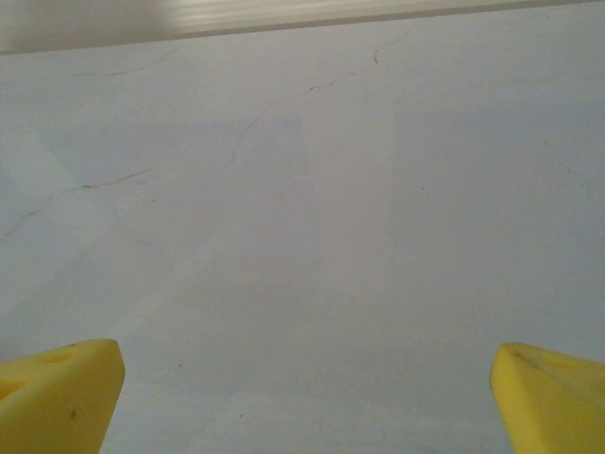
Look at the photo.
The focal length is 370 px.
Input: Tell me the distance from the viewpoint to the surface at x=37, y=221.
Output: 248 mm
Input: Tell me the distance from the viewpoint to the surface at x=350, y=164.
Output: 244 mm
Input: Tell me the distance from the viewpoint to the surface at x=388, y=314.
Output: 175 mm
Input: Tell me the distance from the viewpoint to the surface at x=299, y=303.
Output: 185 mm
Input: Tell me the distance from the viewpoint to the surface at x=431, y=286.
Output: 181 mm
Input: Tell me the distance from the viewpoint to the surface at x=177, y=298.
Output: 196 mm
